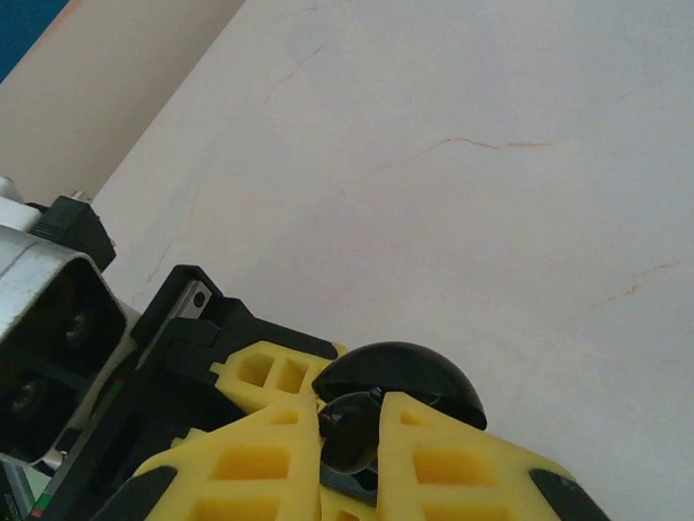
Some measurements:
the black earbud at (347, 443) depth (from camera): 9.6 centimetres
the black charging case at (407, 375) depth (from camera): 11.4 centimetres
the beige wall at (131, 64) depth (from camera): 58.8 centimetres
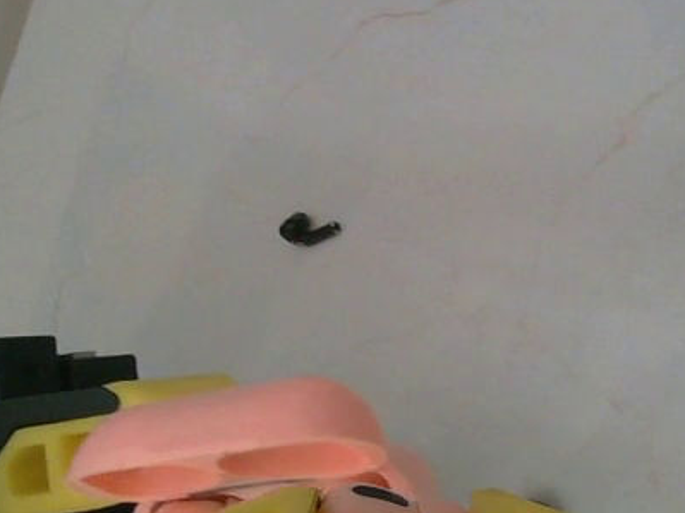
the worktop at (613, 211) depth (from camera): 24.3 centimetres
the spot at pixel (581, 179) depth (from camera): 25.4 centimetres
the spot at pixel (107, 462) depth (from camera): 11.5 centimetres
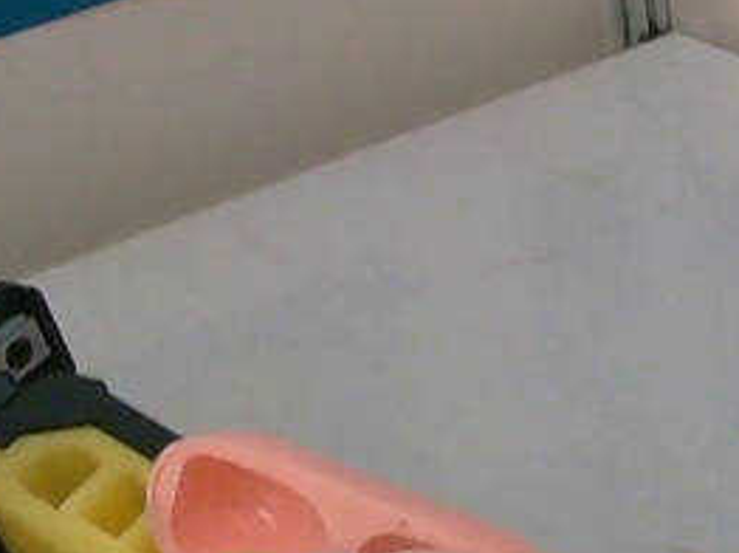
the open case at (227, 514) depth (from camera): 14.7 centimetres
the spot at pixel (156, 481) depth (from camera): 14.9 centimetres
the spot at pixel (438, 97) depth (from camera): 82.8 centimetres
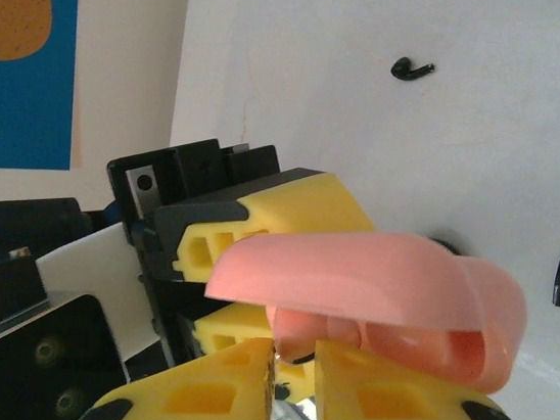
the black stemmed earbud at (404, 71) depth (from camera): 29.8 centimetres
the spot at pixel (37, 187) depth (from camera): 60.7 centimetres
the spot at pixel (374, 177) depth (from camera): 33.0 centimetres
